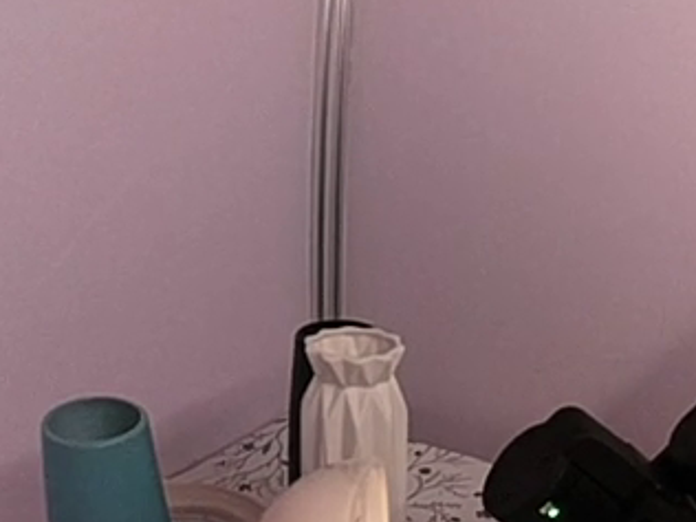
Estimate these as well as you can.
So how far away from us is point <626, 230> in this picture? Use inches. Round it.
29
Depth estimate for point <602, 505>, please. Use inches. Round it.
13
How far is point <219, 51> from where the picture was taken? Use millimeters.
770
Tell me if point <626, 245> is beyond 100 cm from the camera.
No
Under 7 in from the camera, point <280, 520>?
Yes
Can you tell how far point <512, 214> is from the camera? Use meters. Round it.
0.82
